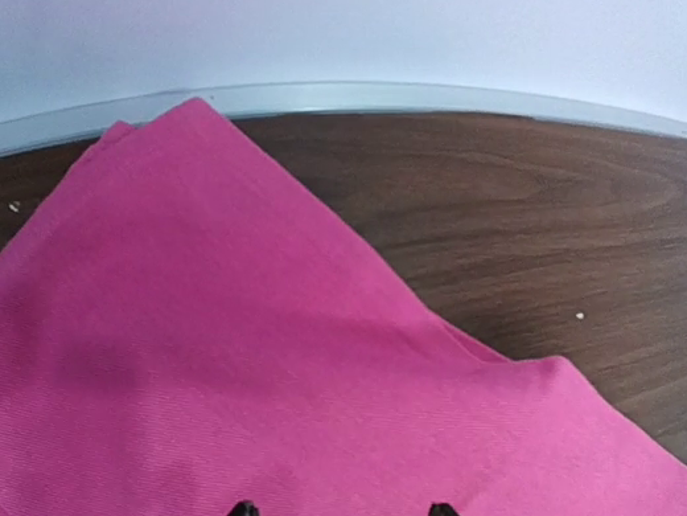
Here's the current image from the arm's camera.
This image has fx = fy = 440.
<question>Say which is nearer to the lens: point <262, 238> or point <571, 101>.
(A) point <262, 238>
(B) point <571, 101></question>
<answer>(A)</answer>
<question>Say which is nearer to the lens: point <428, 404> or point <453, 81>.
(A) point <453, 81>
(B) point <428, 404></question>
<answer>(B)</answer>
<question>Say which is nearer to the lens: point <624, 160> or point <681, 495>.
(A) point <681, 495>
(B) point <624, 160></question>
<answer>(A)</answer>
